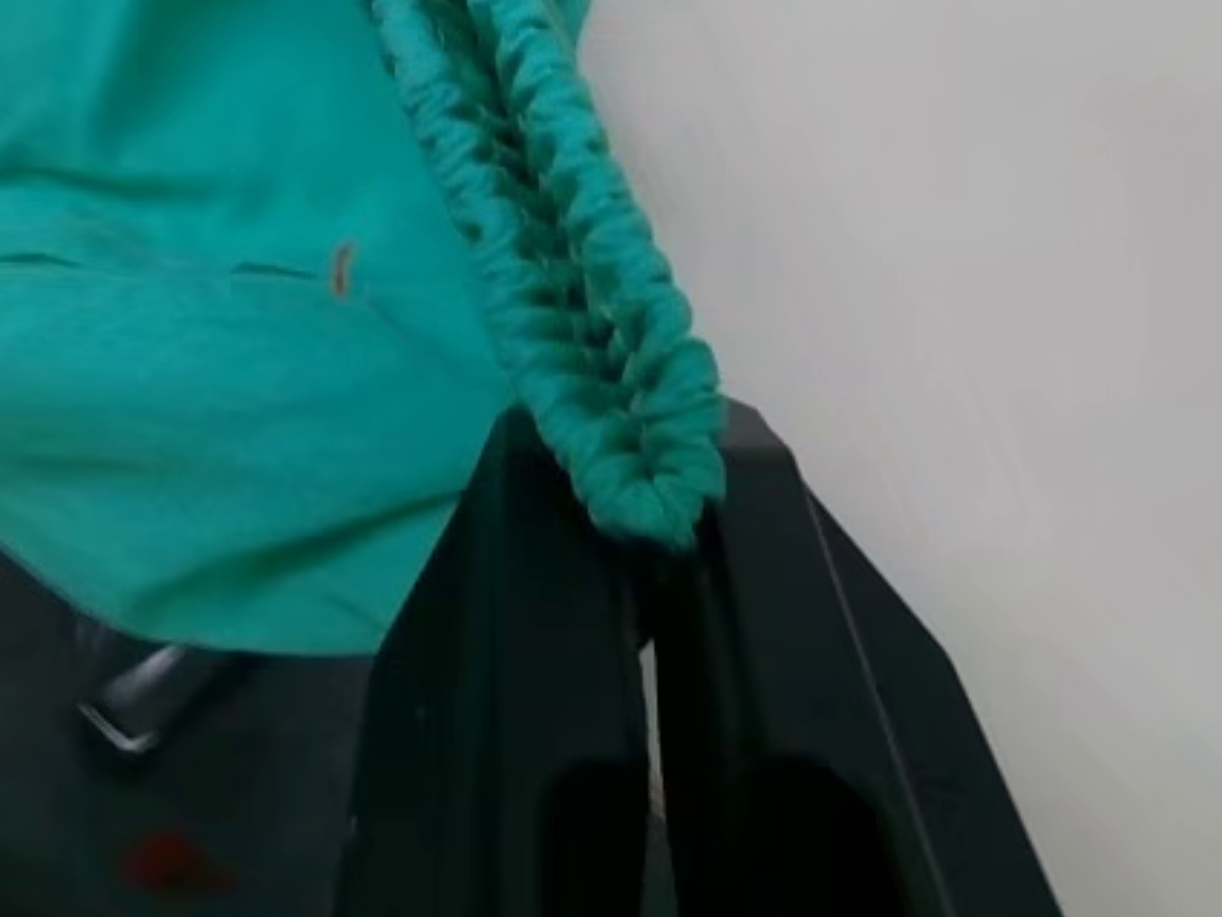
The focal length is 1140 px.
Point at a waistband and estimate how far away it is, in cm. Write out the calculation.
Pixel: (537, 235)
Edge pixels: (399, 95), (563, 23)
Span in the image = √((563 - 399)² + (95 - 23)²) = 179 px
Physical span ≈ 1.3 cm
Distance from the camera = focal length × physical span / span in the image = 1140 × 1.3 / 179 = 8.3 cm
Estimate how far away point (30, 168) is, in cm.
11.7
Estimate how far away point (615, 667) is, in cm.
6.3
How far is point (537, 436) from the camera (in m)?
0.074
